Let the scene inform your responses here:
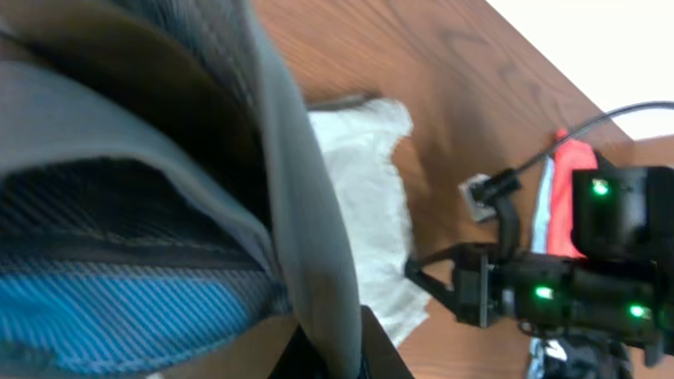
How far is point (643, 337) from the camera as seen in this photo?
0.784 ft

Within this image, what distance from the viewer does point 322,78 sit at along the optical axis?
35.5 centimetres

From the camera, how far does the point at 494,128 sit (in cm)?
52.3

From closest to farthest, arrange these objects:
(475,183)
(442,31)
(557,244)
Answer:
(475,183) → (442,31) → (557,244)

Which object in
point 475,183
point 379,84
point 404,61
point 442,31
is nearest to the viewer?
point 475,183

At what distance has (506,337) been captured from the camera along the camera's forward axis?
1.652 feet

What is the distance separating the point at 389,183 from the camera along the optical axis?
39.0 cm

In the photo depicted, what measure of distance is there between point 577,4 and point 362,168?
0.419 metres

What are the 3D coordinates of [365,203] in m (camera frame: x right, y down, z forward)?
(0.028, 0.014, 0.367)

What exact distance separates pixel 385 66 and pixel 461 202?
192mm

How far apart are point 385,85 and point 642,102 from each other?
625 mm

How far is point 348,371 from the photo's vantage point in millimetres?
69

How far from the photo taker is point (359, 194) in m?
0.364

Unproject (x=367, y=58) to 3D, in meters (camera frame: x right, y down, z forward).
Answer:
(0.033, -0.137, 0.392)

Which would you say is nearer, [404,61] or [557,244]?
[404,61]

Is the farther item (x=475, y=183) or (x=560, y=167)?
(x=560, y=167)

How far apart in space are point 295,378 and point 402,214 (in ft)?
1.131

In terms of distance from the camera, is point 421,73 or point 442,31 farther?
point 442,31

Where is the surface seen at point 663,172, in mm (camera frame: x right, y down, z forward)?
(207, -11, 232)

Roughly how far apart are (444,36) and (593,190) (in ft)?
0.971

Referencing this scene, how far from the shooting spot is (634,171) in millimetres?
241

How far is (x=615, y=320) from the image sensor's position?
0.817ft

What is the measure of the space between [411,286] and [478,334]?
5.92 inches
